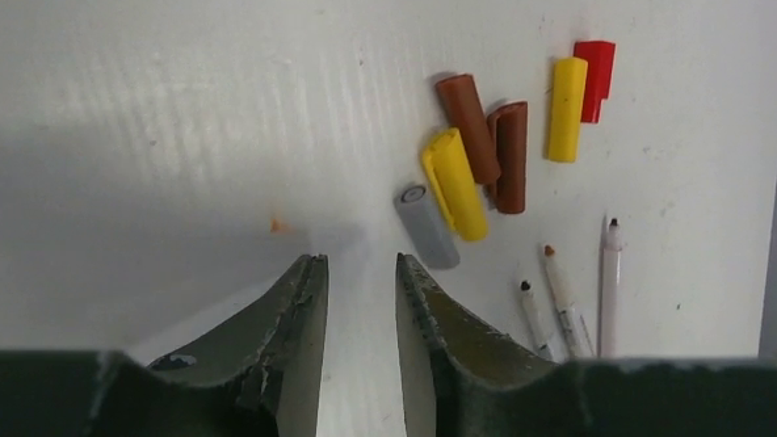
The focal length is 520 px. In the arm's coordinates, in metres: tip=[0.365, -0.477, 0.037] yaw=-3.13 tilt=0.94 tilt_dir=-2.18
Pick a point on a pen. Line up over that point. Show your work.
Pen: at (612, 253)
Where the gripper would land: (332, 255)
Offset right in the image ~ 0.160 m
Offset up in the image ~ -0.022 m
Image right, in the arm's axes = (cos(yaw), sin(yaw)) = (cos(-3.13), sin(-3.13)) = (-1.000, -0.012)
Image up, in the arm's axes = (-sin(yaw), cos(yaw)) = (0.012, -1.000)
Move = offset right * image right + offset up * image up = 0.160 * (-1.000, -0.012) + (-0.022) * (0.012, -1.000) = (-0.160, 0.020) m
Target = tip + move = (0.365, -0.477) + (-0.160, 0.020) = (0.205, -0.457) m
Distance to move = sqrt((-0.160)**2 + 0.020**2) = 0.161 m
Lined up before moving (within 0.02 m)? 0.161 >= 0.02, so no
